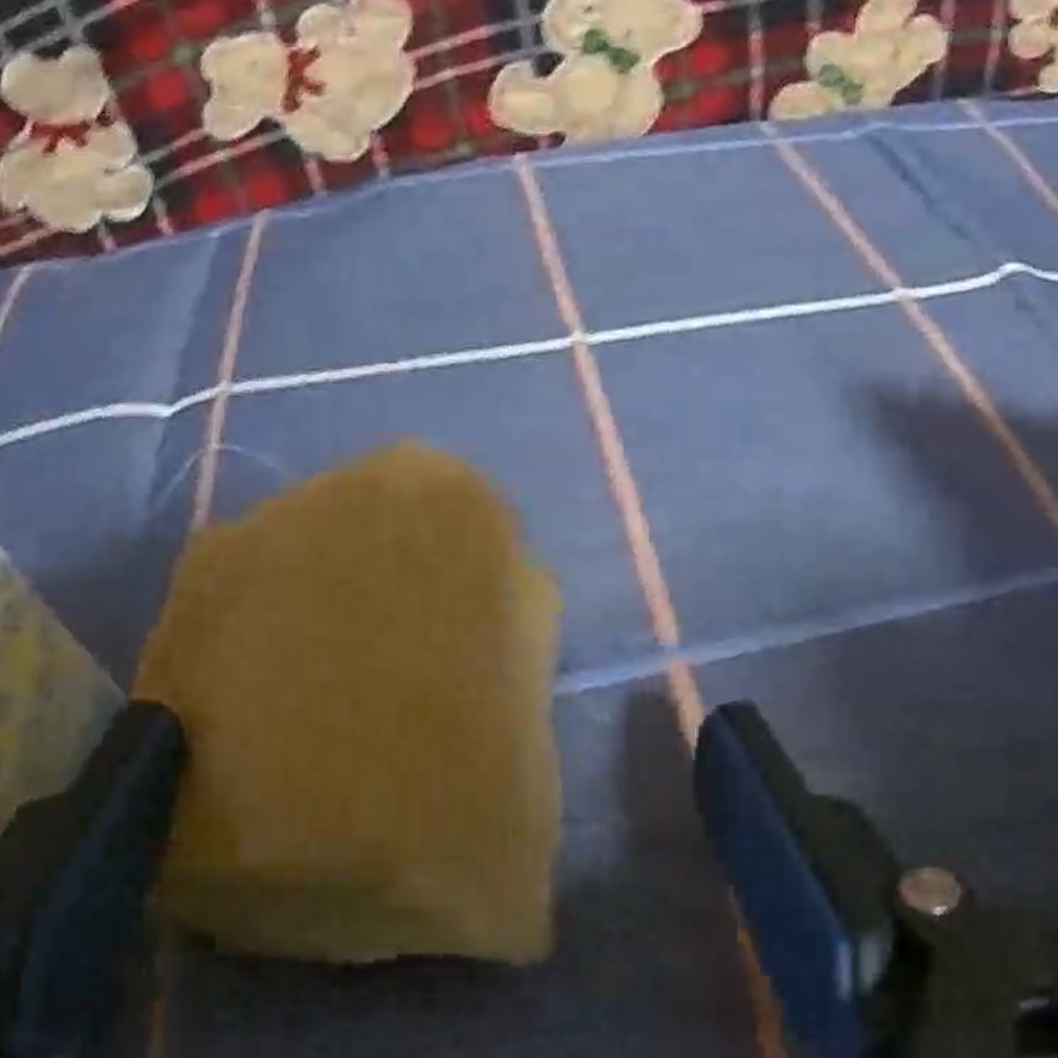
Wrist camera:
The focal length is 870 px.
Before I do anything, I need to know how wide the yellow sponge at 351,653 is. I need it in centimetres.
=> about 5 centimetres
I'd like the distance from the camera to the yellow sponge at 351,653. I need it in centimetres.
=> about 11 centimetres
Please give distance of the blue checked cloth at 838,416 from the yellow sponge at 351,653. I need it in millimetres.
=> about 126 millimetres
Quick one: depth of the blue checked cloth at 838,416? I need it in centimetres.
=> about 18 centimetres
